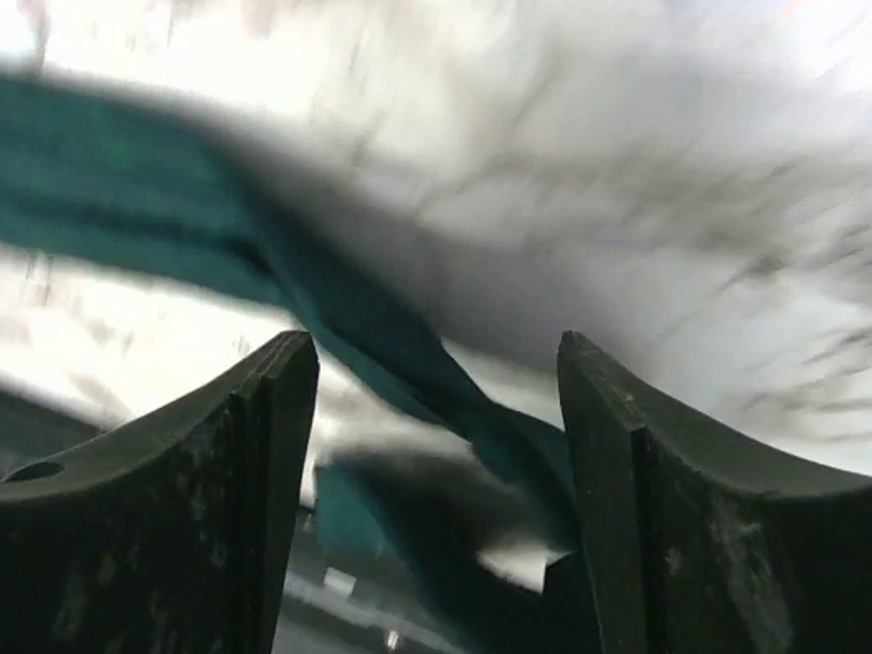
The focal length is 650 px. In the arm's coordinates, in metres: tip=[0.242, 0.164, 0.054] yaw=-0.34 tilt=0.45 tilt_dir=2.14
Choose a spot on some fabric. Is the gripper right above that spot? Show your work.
Fabric: pixel (37, 167)
Where the gripper would land: (492, 252)
Offset right in the image ≈ -0.161 m
Offset up in the image ≈ 0.006 m
Image right, in the arm's axes = (cos(yaw), sin(yaw)) = (cos(-0.34), sin(-0.34)) = (0.943, -0.333)
Image up, in the arm's axes = (-sin(yaw), cos(yaw)) = (0.333, 0.943)
Move = offset right × image right + offset up × image up = -0.161 × (0.943, -0.333) + 0.006 × (0.333, 0.943) = (-0.150, 0.059) m
Goal = tip + move = (0.242, 0.164) + (-0.150, 0.059) = (0.092, 0.223) m
Length of the move = √((-0.150)² + 0.059²) = 0.161 m
Lined up (within 0.02 m)? 0.161 ≥ 0.02, so no
